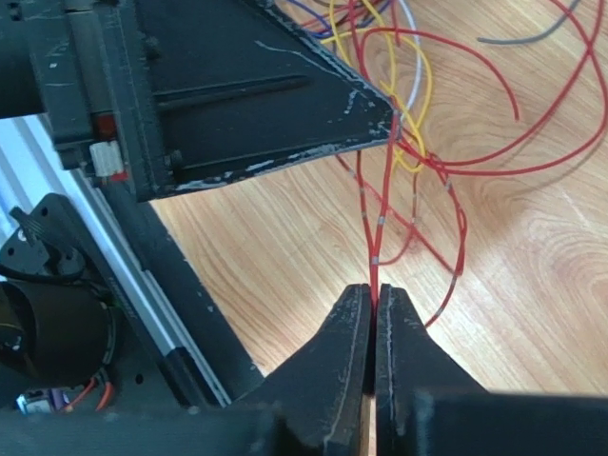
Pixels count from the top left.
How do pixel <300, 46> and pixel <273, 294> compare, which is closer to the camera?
Pixel <300, 46>.
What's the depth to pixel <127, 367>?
About 38.5 centimetres.
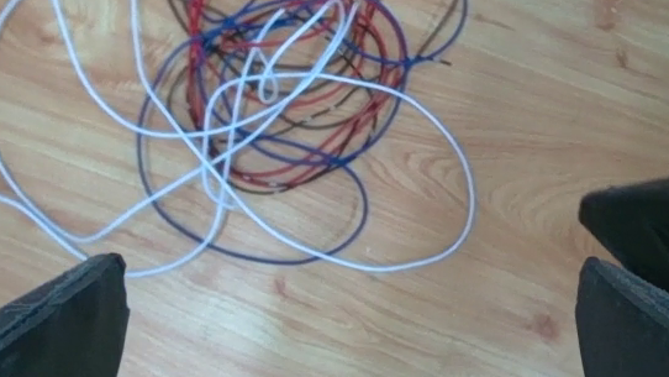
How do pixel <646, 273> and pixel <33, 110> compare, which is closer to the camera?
Pixel <646, 273>.
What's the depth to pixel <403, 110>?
About 40.2 centimetres.
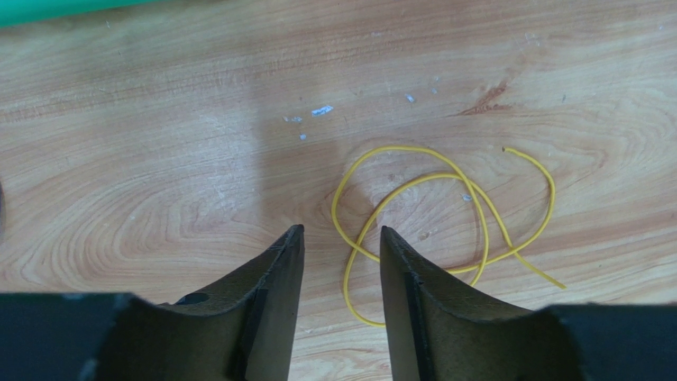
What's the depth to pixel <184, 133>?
About 13.9 centimetres.
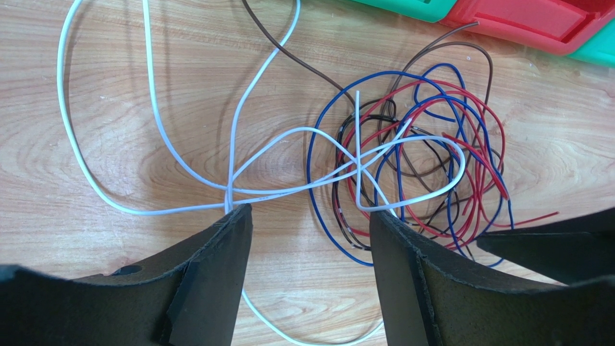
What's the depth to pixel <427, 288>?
About 7.5 centimetres.
